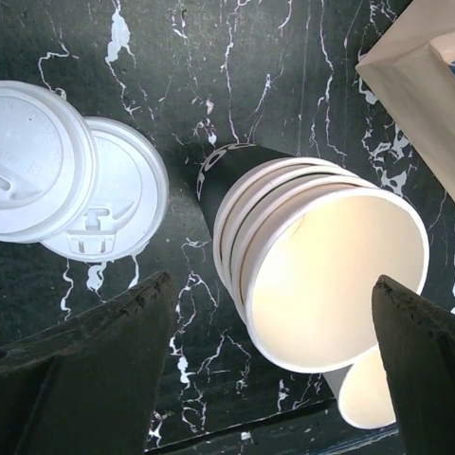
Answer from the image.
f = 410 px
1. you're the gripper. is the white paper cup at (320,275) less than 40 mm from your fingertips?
No.
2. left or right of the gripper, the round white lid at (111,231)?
Left.
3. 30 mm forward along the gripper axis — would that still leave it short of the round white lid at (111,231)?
Yes.
